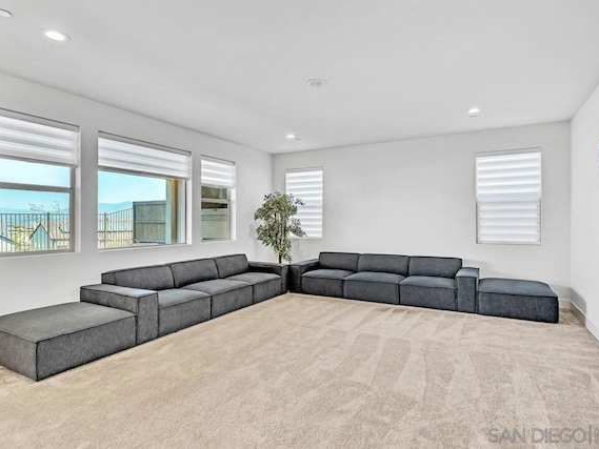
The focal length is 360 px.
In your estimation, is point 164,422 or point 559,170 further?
point 559,170

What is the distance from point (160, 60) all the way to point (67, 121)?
5.11 feet

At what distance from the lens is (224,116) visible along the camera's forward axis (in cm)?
486

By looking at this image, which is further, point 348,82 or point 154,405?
point 348,82

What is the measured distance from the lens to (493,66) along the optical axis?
329cm

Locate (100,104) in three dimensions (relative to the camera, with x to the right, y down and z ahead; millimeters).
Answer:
(-2348, -1416, 4307)

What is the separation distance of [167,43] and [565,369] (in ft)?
13.6

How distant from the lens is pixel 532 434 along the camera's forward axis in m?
2.08

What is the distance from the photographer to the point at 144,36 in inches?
109

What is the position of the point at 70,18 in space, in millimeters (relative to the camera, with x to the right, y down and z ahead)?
(-1595, -1434, 2538)

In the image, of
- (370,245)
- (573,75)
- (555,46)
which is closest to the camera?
(555,46)

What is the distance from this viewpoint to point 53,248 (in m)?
3.96

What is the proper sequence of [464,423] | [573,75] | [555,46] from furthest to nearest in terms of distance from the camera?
[573,75] → [555,46] → [464,423]

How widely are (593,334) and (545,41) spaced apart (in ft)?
9.86

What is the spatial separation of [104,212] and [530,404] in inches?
182

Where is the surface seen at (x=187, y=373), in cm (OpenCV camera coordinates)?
(-90, 120, 293)

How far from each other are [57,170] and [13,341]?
6.20ft

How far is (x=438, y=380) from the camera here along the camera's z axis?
110 inches

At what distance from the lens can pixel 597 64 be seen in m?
3.23

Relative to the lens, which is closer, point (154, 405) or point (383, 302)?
point (154, 405)

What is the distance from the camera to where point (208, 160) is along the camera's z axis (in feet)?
19.6

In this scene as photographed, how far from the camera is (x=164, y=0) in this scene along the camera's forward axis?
2.33 meters

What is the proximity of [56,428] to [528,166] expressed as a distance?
6.09 meters
